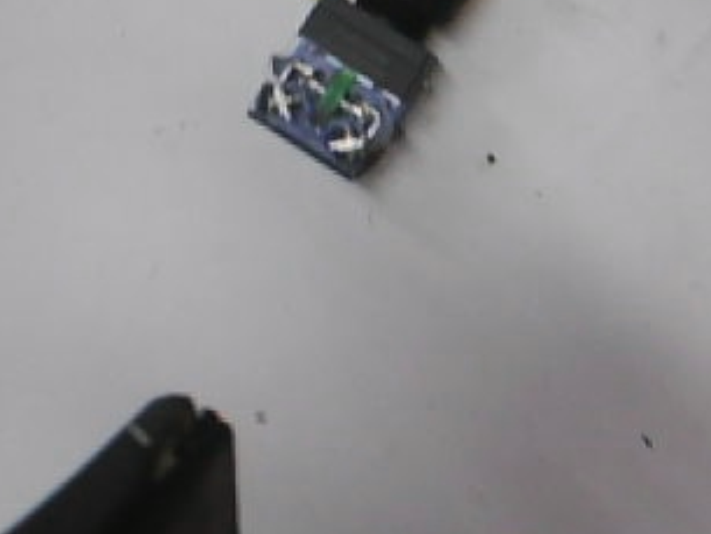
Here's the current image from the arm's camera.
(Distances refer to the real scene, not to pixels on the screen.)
Query: How far is the spot at x=686, y=462 located from the spot at x=530, y=152? A rough figure will do.
Result: Around 95 mm.
Query: How far is the spot at x=357, y=99 located from the spot at x=523, y=166? A rough figure will do.
Result: Around 54 mm.
Query: How far is the spot at x=502, y=483 located from the spot at x=108, y=260? A rough figure will do.
Result: Around 124 mm.
Query: depth from camera for the spot at x=502, y=483
A rough figure will do.
Result: Maybe 319 mm.
